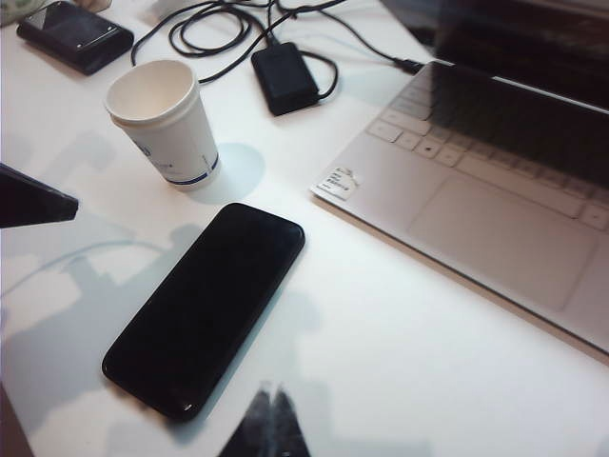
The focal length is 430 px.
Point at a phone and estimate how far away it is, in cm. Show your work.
Location: (205, 307)
Edges: (141, 400), (264, 211)
Span in pixels = sqrt((264 - 141)**2 + (400 - 211)**2) = 225 px
Physical span ~ 16.1 cm
Distance from the camera = focal length * physical span / span in pixels = 430 * 16.1 / 225 = 30.8 cm
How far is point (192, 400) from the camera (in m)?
0.27
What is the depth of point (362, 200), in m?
0.35
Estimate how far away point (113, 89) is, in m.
0.34
